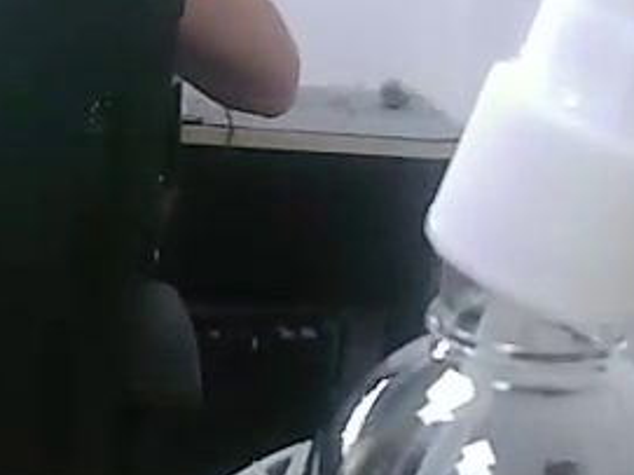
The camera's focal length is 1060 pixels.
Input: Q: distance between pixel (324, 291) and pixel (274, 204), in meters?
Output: It comes to 0.148 meters.
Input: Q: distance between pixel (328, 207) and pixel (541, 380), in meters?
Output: It comes to 1.452 meters.
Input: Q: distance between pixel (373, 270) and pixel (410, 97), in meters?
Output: It comes to 0.375 meters.
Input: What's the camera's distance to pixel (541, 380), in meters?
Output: 0.105 meters or so.
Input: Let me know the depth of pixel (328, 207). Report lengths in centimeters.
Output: I'd say 155.5 centimeters.
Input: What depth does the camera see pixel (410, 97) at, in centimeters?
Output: It's roughly 180.2 centimeters from the lens.
